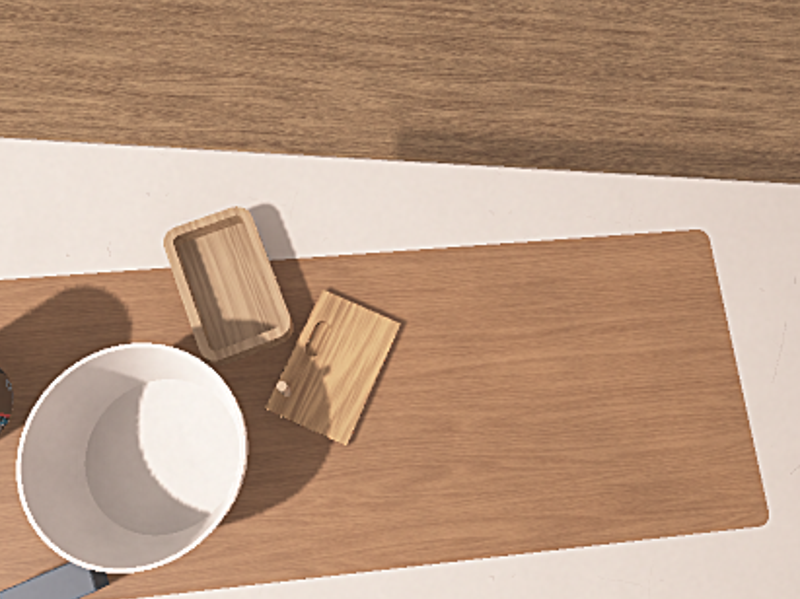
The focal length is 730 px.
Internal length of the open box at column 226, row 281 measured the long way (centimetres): 9
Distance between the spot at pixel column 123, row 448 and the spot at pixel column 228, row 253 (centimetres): 15
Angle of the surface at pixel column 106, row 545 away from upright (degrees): 10
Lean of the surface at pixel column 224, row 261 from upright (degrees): 90
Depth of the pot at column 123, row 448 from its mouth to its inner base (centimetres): 7
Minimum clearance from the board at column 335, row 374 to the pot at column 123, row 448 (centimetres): 2
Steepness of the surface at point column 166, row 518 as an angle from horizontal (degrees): 0
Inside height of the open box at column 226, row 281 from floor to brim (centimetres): 2
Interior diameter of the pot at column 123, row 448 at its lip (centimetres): 12
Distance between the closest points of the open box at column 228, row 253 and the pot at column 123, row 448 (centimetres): 1
